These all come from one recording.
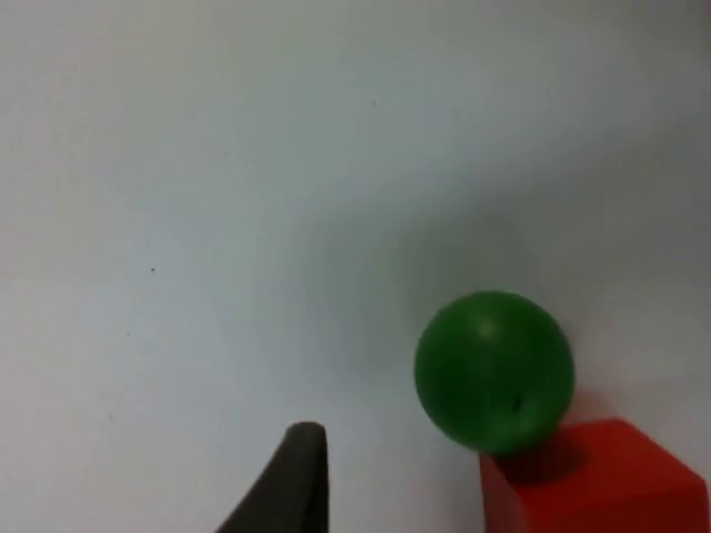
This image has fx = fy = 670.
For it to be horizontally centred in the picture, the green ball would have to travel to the left.
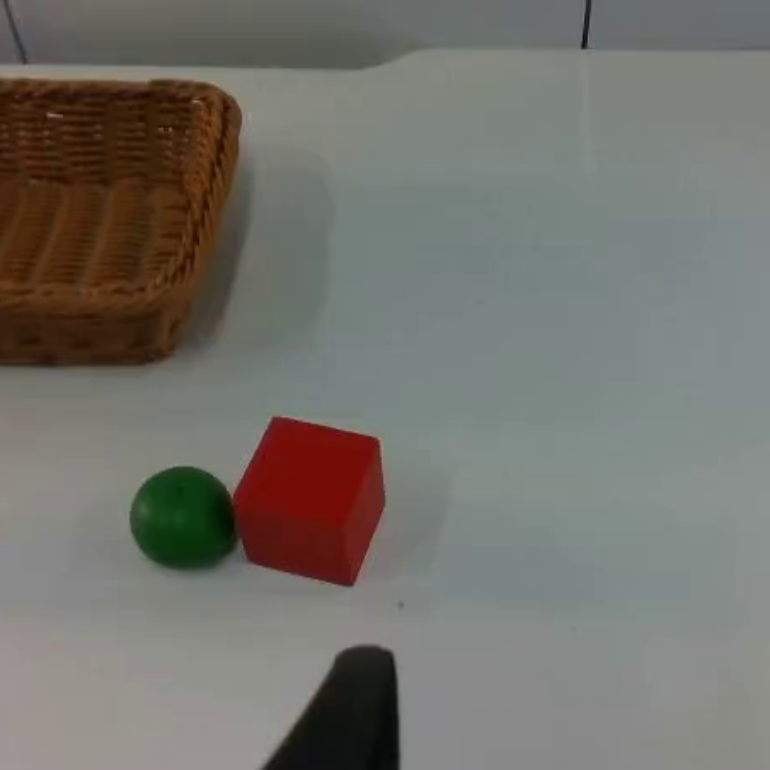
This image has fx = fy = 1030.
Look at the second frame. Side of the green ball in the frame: left.
